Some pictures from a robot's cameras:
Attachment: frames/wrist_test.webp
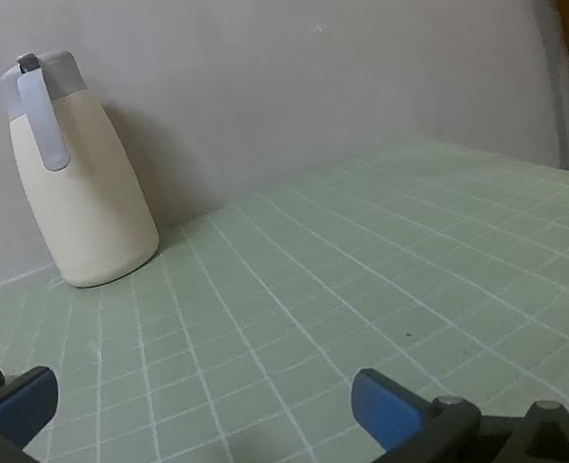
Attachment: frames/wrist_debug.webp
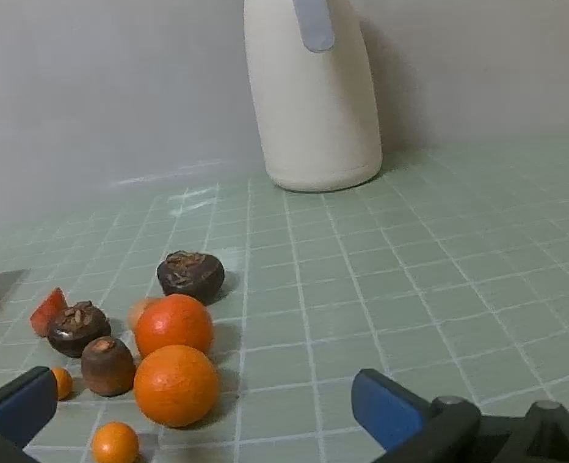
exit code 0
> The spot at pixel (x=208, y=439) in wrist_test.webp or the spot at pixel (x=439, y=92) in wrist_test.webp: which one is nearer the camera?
Looks like the spot at pixel (x=208, y=439) in wrist_test.webp.
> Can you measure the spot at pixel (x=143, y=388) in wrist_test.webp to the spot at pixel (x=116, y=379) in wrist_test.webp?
approx 0.032 meters
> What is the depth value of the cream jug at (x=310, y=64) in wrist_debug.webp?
That's 0.410 meters.
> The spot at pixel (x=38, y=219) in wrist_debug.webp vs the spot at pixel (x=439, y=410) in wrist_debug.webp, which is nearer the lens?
The nearer one is the spot at pixel (x=439, y=410) in wrist_debug.webp.
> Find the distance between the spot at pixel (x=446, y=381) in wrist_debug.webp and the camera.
Looks like 0.204 meters.
